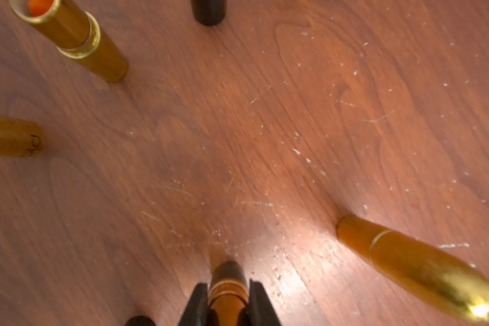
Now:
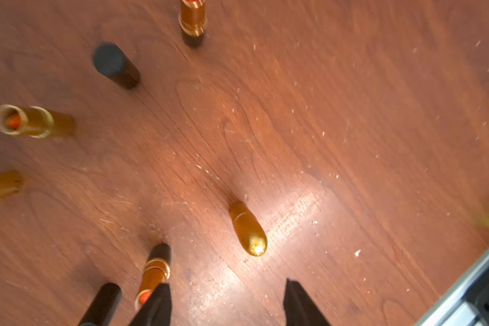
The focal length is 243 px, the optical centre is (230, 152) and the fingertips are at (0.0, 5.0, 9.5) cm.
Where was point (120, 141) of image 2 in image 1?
[187, 99]
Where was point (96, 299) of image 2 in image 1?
out of view
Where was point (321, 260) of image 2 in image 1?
out of view
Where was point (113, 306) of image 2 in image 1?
out of view
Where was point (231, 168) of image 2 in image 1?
[345, 160]
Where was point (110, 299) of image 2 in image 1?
out of view
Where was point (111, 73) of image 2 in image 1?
out of view
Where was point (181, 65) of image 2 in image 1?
[286, 0]
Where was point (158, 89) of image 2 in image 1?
[249, 30]
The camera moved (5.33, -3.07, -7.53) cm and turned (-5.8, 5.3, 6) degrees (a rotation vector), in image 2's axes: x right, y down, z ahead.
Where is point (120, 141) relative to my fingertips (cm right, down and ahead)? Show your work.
Same point in image 1: (187, 99)
Lens distortion: small
Corrected for the turn = (187, 99) rotated by (5.8, -5.3, -6) degrees = (155, 77)
Parallax in y = 77 - 141 = -64 px
Pixels from centre = 77 - 152 = -75 px
Depth = (focal length × move down - pixels from centre × move ahead) / parallax = (243 × (-3.07) - (-75) × (-7.53)) / (-64) = (-746.01 - 564.75) / (-64) = -1310.76 / (-64) = 20.5 cm
Right of the camera = (x - centre x) × depth / focal length = (120 - 230) × 20.5 / 243 = -9.3 cm
Down from the camera = (y - centre y) × depth / focal length = (141 - 152) × 20.5 / 243 = -0.9 cm
Offset = (right, down, depth) - fingertips = (-9.3, -0.9, 20.5) - (0.0, 5.0, 9.5) = (-9.3, -5.9, 11.0) cm
If I closed now, would that point be between the fingertips? no
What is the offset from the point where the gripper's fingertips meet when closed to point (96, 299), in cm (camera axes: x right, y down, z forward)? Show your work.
Same point in image 1: out of view, so can't triangulate
Depth ≈ 19.8 cm
Right of the camera ≈ -10.9 cm
Down from the camera ≈ 11.1 cm
Offset = (right, down, depth) - fingertips = (-10.9, 11.1, 19.8) - (0.0, 5.0, 9.5) = (-10.9, 6.1, 10.3) cm
If I closed now, would that point be between the fingertips? no
